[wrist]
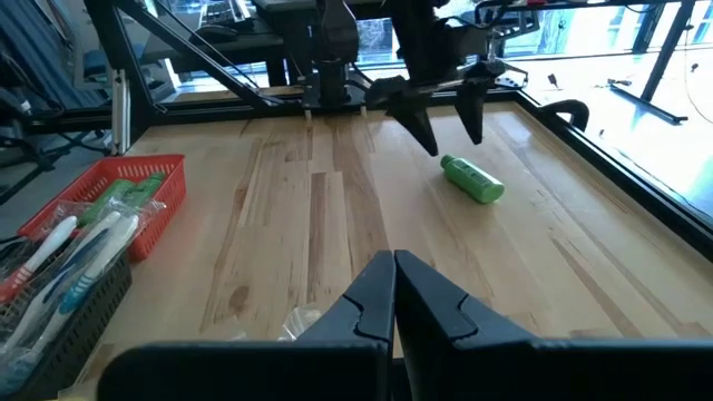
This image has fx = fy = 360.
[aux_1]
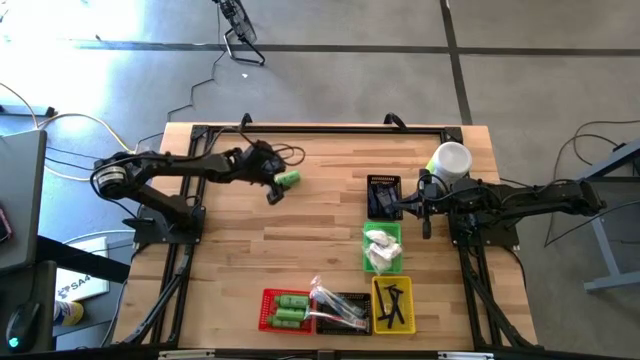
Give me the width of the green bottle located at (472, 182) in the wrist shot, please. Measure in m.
Roughly 0.035 m
